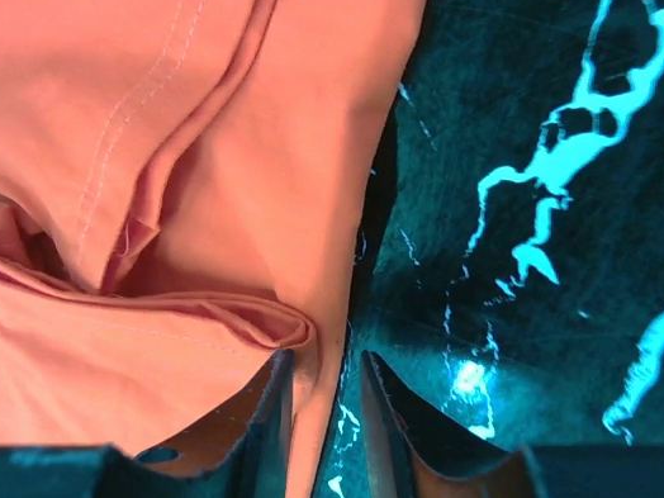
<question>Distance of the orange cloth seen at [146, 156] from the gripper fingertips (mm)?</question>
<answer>The orange cloth seen at [146, 156] is 78mm away.</answer>
